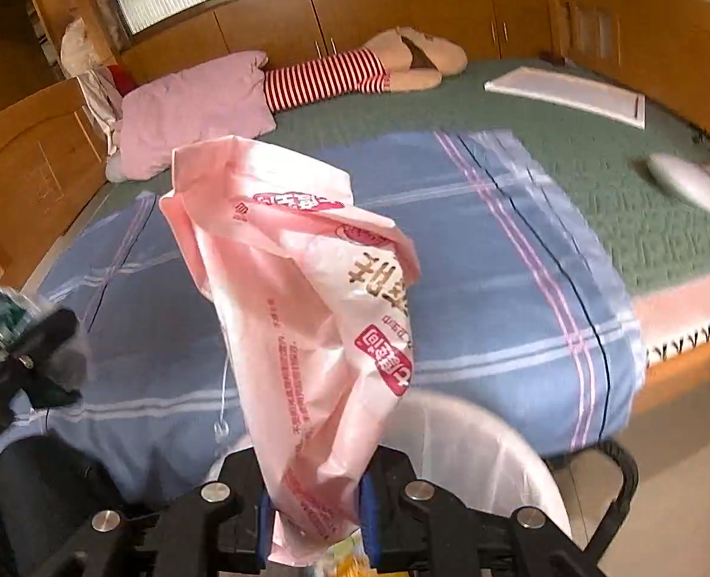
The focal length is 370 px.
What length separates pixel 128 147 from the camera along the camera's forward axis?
923 millimetres

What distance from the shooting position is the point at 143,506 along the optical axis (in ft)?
1.050

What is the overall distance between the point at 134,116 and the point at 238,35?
1.975ft

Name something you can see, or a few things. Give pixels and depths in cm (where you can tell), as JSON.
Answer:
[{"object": "pink bag", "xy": [301, 299]}, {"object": "white bin", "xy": [492, 449], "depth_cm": 22.8}]

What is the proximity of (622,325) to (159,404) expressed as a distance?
522 millimetres

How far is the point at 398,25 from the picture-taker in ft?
4.076

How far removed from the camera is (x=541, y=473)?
194mm

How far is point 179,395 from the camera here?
364mm

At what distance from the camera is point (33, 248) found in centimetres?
69.5

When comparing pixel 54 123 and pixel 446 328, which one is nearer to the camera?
pixel 446 328

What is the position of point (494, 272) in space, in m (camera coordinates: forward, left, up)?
(0.410, -0.162, 0.021)

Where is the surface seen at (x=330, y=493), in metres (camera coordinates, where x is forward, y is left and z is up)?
(0.085, 0.006, -0.053)

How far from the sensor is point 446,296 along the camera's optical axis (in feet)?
1.305

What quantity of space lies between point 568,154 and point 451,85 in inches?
22.87

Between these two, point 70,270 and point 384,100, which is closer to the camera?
point 70,270

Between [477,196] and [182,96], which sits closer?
[477,196]

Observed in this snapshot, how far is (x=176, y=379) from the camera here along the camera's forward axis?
14.97 inches

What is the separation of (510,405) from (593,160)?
0.554m
